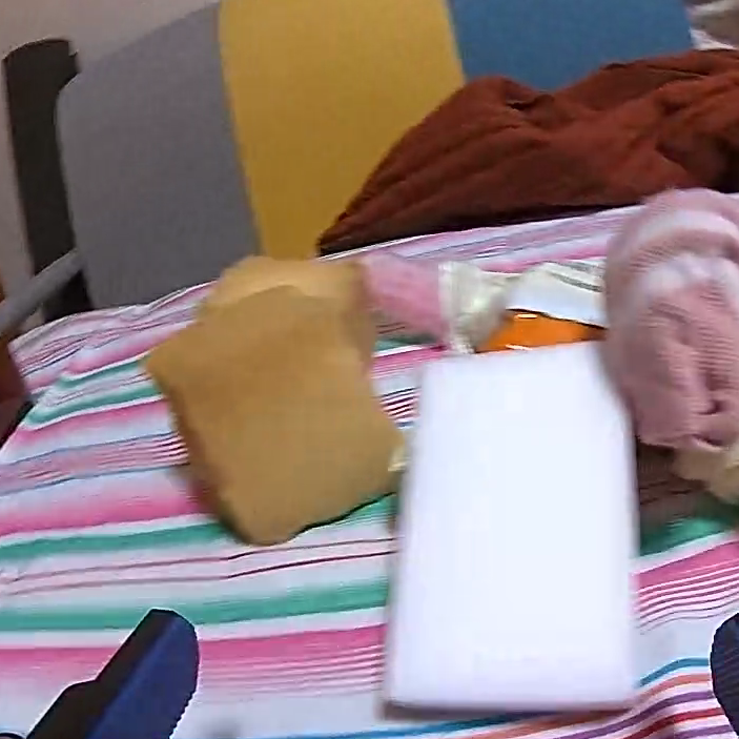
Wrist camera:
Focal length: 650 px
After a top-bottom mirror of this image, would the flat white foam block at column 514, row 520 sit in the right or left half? right
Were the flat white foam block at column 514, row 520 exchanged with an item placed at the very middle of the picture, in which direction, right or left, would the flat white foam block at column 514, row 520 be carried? left
